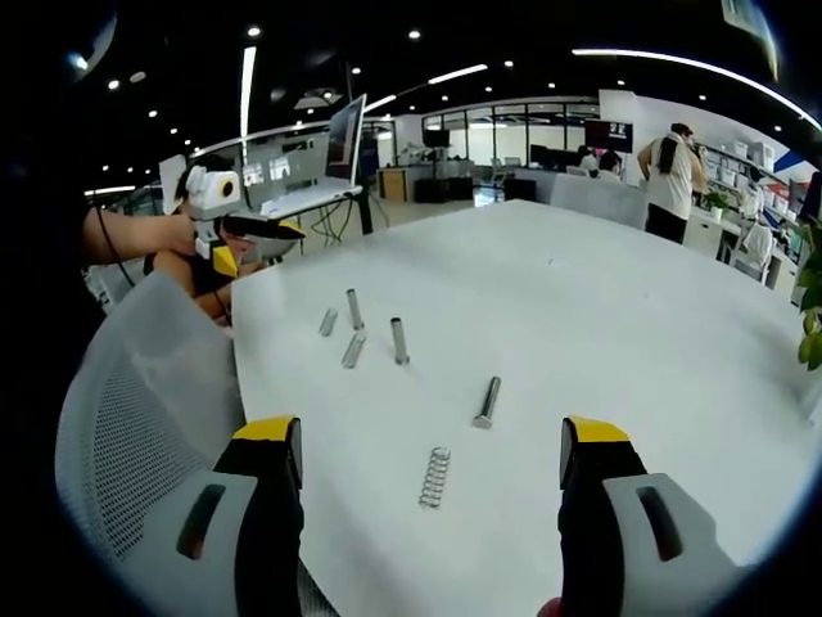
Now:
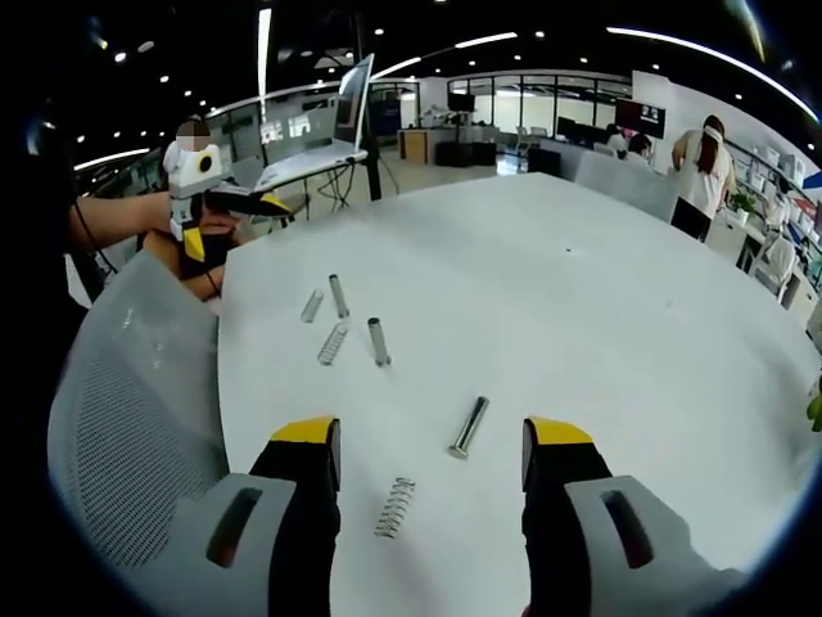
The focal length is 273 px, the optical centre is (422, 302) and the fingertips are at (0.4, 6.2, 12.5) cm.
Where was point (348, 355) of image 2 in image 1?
[368, 359]
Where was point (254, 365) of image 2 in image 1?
[277, 374]
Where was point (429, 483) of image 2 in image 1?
[460, 453]
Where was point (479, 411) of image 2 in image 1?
[494, 388]
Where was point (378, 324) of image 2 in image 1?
[399, 323]
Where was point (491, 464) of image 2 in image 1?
[512, 429]
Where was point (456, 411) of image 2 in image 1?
[475, 391]
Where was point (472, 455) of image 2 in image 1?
[494, 424]
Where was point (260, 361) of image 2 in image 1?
[282, 370]
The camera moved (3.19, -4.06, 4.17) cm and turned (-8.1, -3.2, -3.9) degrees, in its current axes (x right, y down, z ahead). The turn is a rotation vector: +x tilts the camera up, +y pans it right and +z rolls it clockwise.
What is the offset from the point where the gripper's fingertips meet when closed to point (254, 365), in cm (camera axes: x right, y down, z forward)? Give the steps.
Same point in image 1: (277, 374)
Lens distortion: too large to triangulate
Estimated depth: about 27.3 cm
Right of the camera: about -19.8 cm
Down from the camera: about 7.5 cm
From the fingertips = (right, down, depth) - fingertips = (-19.8, 7.5, 27.3) - (0.4, 6.2, 12.5) = (-20.2, 1.3, 14.8) cm
Between the fingers? no
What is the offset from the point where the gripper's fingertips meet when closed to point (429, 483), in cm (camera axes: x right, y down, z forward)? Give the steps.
Same point in image 1: (460, 453)
Lens distortion: too large to triangulate
Estimated depth: about 17.6 cm
Right of the camera: about 0.6 cm
Down from the camera: about 13.9 cm
From the fingertips = (right, down, depth) - fingertips = (0.6, 13.9, 17.6) - (0.4, 6.2, 12.5) = (0.2, 7.7, 5.1) cm
Between the fingers? no
